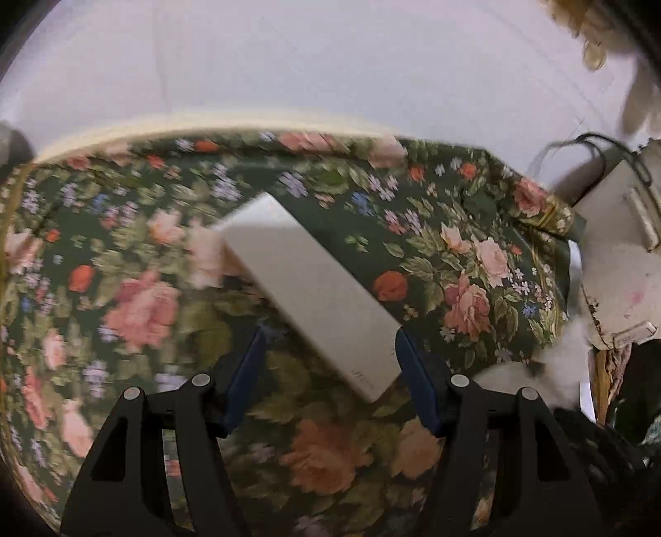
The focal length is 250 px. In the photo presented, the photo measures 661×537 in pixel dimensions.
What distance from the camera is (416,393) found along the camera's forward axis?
0.078 m

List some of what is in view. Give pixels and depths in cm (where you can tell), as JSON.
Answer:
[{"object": "white tiled wall", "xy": [289, 62], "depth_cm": 13.9}, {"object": "tissue", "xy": [553, 367]}, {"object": "floral tablecloth", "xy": [124, 289], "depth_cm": 14.0}, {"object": "long white box", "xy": [310, 289], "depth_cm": 15.5}, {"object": "worn white appliance", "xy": [620, 264]}]

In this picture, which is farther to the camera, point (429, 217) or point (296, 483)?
point (429, 217)

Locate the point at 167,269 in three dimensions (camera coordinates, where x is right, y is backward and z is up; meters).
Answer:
(-0.117, -0.156, -0.002)

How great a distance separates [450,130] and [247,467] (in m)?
0.317

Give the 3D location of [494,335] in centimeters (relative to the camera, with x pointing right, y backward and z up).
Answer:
(14.8, -18.8, -6.2)

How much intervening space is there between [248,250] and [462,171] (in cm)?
22.6

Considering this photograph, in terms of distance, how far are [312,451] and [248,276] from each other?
12.3cm

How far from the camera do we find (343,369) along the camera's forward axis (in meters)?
0.142

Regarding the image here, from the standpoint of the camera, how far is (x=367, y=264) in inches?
7.51

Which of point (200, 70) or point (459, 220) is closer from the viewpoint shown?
point (200, 70)

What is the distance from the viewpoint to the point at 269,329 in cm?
15.6

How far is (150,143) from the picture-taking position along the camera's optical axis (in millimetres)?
163

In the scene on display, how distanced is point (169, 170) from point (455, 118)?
270 millimetres

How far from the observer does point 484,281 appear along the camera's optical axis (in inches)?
8.30

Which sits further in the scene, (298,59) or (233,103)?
(233,103)

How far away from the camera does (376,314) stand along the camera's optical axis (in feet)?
0.518

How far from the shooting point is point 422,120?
0.191 metres
